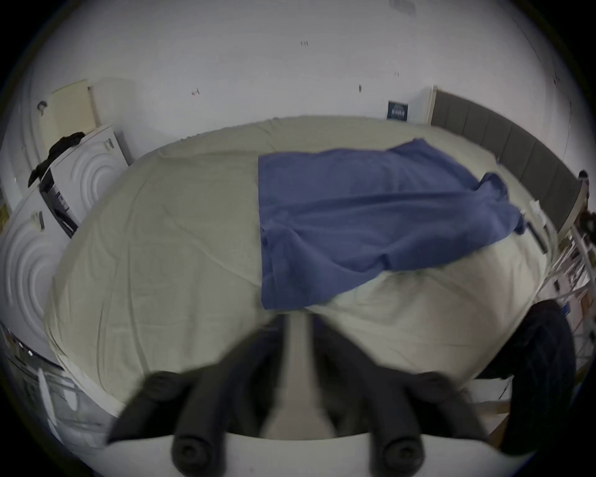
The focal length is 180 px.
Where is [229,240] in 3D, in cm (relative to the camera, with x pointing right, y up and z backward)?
(-9.5, -0.2, -23.3)

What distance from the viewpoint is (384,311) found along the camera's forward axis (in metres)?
0.159

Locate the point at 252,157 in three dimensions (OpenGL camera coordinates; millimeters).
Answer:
(-114, 203, -402)

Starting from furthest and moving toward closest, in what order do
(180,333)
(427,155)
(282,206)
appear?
(427,155) > (282,206) > (180,333)

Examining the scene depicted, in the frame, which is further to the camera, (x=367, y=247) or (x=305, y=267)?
(x=367, y=247)

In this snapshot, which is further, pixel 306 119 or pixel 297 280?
pixel 306 119

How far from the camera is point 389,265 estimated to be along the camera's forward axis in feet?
0.604

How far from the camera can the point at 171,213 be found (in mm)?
284

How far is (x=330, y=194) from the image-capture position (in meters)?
0.276

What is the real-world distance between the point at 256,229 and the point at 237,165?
0.741 feet

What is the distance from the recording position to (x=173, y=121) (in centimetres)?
75.8

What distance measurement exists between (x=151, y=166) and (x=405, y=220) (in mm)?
848

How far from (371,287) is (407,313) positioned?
51mm

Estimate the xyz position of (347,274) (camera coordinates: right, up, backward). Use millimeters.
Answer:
(51, -36, -174)

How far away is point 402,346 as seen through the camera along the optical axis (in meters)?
0.133

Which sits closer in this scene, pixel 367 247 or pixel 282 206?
pixel 367 247

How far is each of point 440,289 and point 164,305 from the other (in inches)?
13.57

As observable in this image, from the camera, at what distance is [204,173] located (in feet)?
1.221

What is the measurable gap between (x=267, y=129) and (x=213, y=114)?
0.509 m

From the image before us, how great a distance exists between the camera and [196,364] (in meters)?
0.130

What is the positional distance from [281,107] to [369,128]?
0.557m

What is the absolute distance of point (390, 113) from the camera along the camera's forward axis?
922 mm

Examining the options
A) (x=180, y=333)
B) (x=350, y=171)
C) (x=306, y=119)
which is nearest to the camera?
(x=180, y=333)
